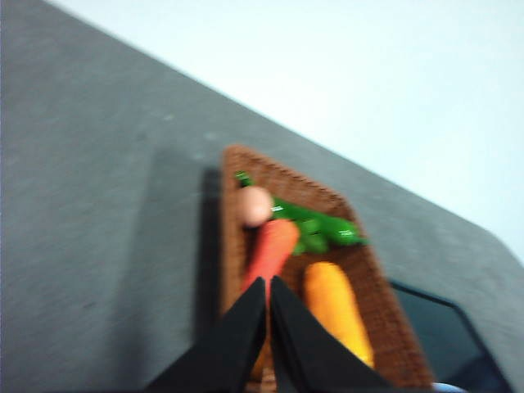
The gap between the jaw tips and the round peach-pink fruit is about 27.6 centimetres.
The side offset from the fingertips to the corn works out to 6.0 centimetres right.
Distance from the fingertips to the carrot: 23.8 centimetres.
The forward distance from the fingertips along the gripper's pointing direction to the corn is 16.9 centimetres.
